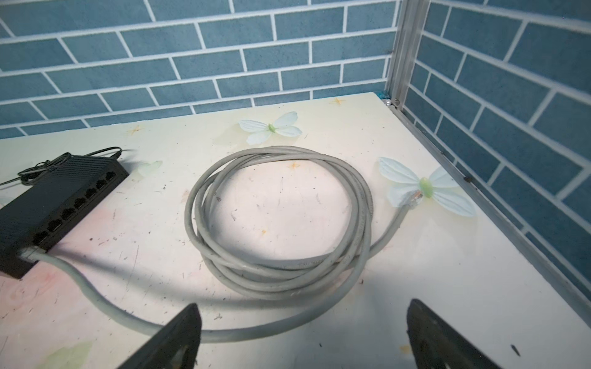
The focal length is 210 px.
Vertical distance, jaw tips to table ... 2.9 in.
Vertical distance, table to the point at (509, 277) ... 0.0 in.
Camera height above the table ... 6.9 in.
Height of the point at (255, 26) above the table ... 4.5 in.
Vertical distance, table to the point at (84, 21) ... 5.5 in.
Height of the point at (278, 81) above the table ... 1.1 in.
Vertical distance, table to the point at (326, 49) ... 2.8 in.
